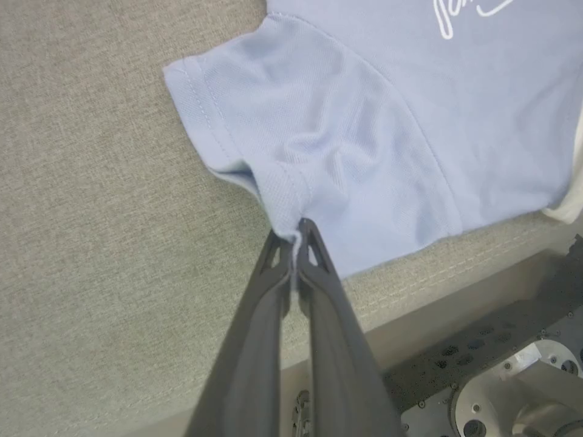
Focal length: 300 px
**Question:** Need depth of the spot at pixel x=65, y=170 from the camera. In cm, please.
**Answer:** 14.7 cm.

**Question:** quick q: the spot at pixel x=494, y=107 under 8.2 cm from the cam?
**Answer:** No.

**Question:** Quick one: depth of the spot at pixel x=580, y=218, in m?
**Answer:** 0.187 m.

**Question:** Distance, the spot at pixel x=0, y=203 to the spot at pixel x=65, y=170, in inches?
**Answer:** 1.5 in.

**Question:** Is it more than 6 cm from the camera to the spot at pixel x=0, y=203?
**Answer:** Yes.

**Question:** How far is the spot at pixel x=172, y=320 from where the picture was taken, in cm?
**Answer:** 16.0 cm.

